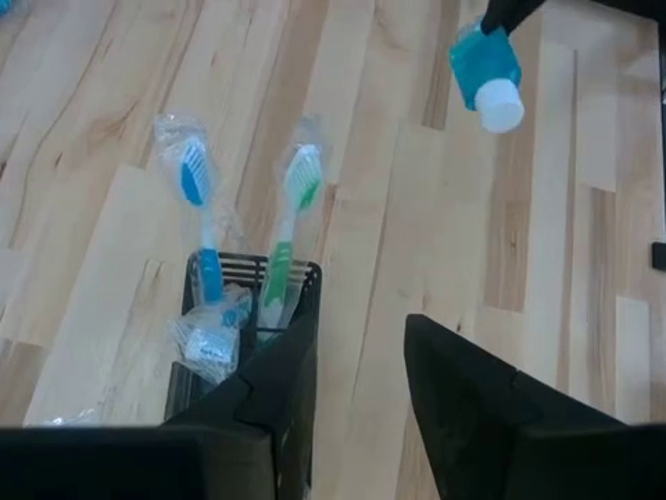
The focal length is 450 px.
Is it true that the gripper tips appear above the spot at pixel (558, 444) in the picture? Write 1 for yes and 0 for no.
1.

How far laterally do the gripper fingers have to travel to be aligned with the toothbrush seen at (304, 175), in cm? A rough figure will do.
2 cm left to line up with the toothbrush seen at (304, 175).

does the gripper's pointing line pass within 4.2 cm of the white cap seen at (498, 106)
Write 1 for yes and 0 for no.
0

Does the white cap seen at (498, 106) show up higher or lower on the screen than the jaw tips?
In the photo, the white cap seen at (498, 106) appears higher than the jaw tips.

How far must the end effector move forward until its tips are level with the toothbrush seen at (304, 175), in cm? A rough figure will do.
That'd be 8 cm.

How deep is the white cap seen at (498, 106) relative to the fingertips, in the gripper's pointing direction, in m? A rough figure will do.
About 0.16 m, forward only.

